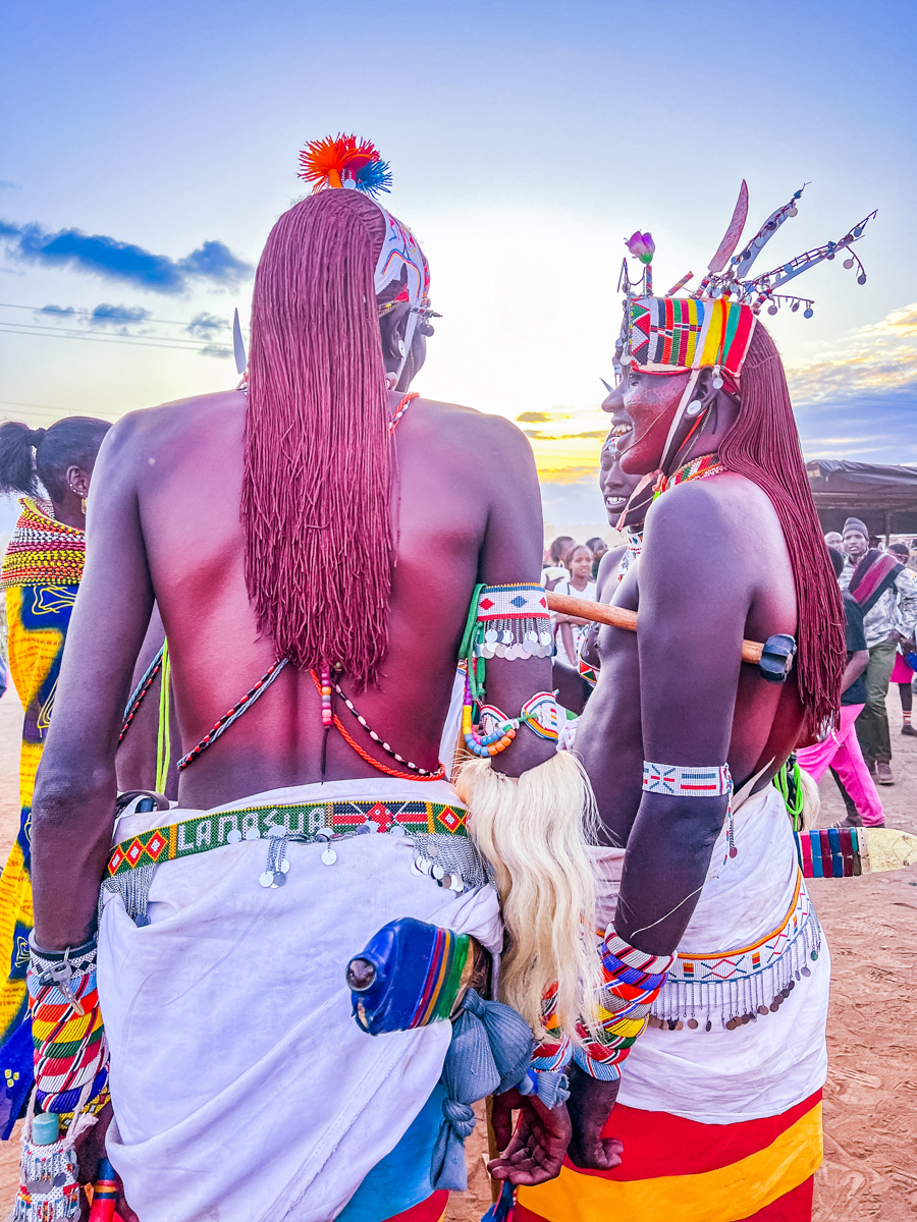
1. 71 cm wide hole, the white cloth wrap @ 750,1047 pass or not
Answer yes or no.
Yes
2. How wide does the hand have to open to take the beaded bracelet @ 67,1029? Use centimetres.
6.6 cm
3. The long red hair extension @ 319,440 length? Use centimetres.
45.5 cm
4. Along its longest axis, how long is the beaded bracelet @ 67,1029? Use centimetres.
15.6 cm
5. Say the depth of the long red hair extension @ 319,440. Use centimetres.
103.3 cm
6. Tell which is farther away: the orange and blue pompom or the beaded bracelet @ 67,1029.
The orange and blue pompom
7. Pick the farther one: the white fur tassel or the white cloth wrap @ 750,1047.
The white cloth wrap
8. I need the width of the long red hair extension @ 319,440. Use centimetres.
13.9 cm
